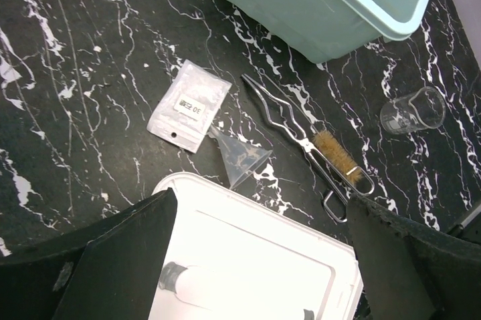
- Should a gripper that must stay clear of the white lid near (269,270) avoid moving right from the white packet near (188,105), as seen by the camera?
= yes
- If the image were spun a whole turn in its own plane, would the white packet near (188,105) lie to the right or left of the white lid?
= left
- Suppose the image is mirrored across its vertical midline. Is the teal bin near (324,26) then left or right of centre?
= left
